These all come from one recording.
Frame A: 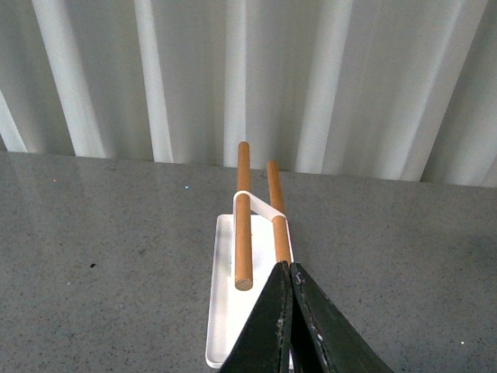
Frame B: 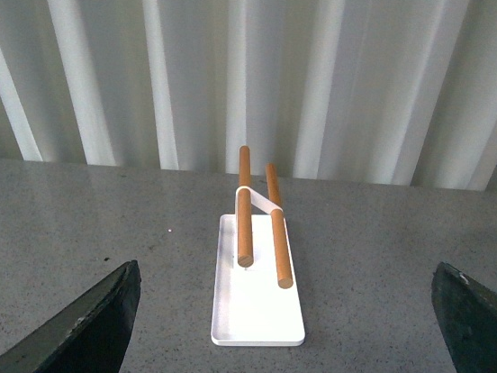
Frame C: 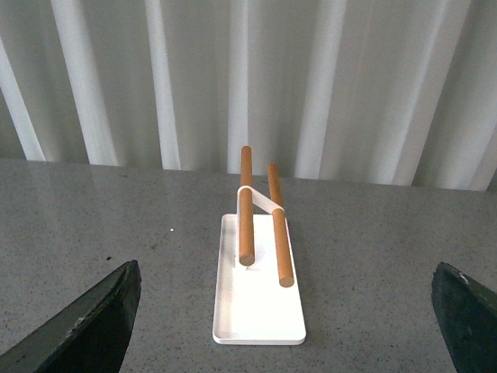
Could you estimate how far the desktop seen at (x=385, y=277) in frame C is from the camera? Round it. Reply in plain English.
Relative to the camera, the desktop seen at (x=385, y=277) in frame C sits at a depth of 50 cm.
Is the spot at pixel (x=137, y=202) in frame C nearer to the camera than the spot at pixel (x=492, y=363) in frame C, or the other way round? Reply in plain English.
Out of the spot at pixel (x=492, y=363) in frame C and the spot at pixel (x=137, y=202) in frame C, closest to the camera is the spot at pixel (x=492, y=363) in frame C.
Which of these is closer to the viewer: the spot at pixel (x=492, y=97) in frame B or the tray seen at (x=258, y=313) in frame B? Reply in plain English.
Looking at the spot at pixel (x=492, y=97) in frame B and the tray seen at (x=258, y=313) in frame B, the camera sits closer to the tray seen at (x=258, y=313) in frame B.
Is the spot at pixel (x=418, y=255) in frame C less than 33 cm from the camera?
no
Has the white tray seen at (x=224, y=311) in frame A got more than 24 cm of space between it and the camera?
yes
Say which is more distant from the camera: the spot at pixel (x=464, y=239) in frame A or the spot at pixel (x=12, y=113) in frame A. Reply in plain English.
Of the spot at pixel (x=464, y=239) in frame A and the spot at pixel (x=12, y=113) in frame A, the more distant from the viewpoint is the spot at pixel (x=12, y=113) in frame A.
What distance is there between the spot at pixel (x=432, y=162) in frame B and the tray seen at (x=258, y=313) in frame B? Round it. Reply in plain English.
The real-world distance between the spot at pixel (x=432, y=162) in frame B and the tray seen at (x=258, y=313) in frame B is approximately 53 cm.
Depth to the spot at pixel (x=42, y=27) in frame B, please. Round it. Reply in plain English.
As far as I can tell, the spot at pixel (x=42, y=27) in frame B is 66 cm from the camera.
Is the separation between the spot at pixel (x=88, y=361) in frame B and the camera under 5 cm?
no
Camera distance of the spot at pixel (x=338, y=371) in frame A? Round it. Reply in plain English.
The spot at pixel (x=338, y=371) in frame A is at a depth of 6 cm.
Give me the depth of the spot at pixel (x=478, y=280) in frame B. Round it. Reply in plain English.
Seen from the camera, the spot at pixel (x=478, y=280) in frame B lies at a depth of 50 cm.
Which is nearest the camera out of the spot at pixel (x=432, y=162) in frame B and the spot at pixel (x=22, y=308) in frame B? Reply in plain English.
Comparing the spot at pixel (x=432, y=162) in frame B with the spot at pixel (x=22, y=308) in frame B, the nearer to the camera is the spot at pixel (x=22, y=308) in frame B.
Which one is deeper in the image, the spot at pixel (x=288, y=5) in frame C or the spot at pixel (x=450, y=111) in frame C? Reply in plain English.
Of the spot at pixel (x=450, y=111) in frame C and the spot at pixel (x=288, y=5) in frame C, the one with the larger depth is the spot at pixel (x=450, y=111) in frame C.
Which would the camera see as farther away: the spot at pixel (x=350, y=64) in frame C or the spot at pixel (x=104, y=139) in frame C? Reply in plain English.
From the camera's viewpoint, the farther of the spot at pixel (x=350, y=64) in frame C and the spot at pixel (x=104, y=139) in frame C is the spot at pixel (x=104, y=139) in frame C.
